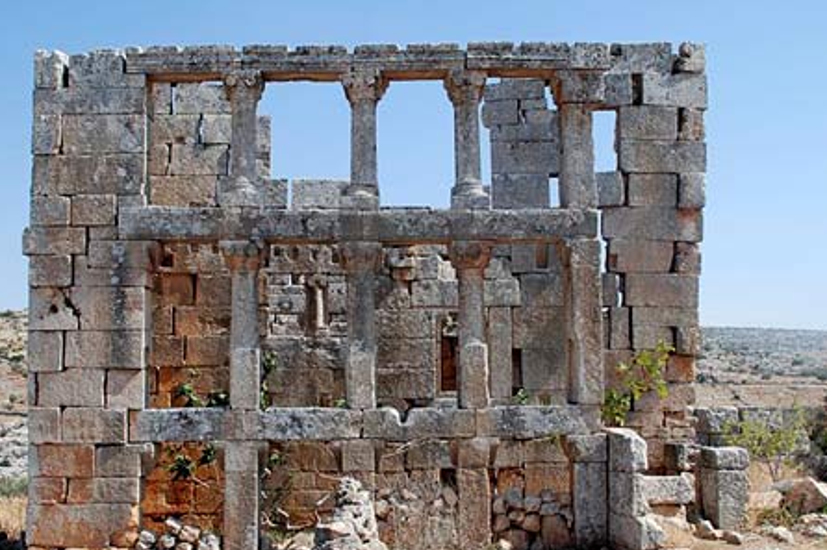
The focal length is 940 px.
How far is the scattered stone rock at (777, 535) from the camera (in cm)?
1046.9
